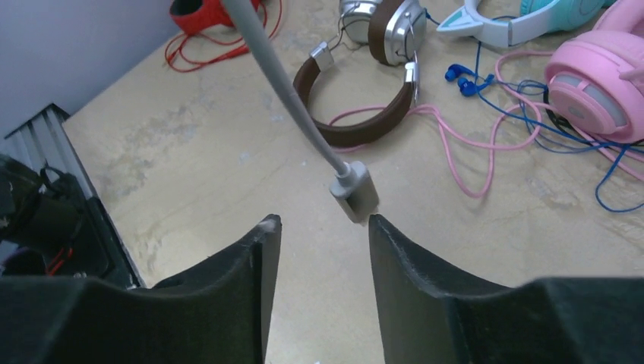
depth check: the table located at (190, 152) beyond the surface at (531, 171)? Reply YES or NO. YES
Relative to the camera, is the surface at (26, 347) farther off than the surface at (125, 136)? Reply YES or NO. NO
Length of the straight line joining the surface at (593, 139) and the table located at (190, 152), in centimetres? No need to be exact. Close to 46 cm.
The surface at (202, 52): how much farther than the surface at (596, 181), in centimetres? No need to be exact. Around 25 cm, I think.
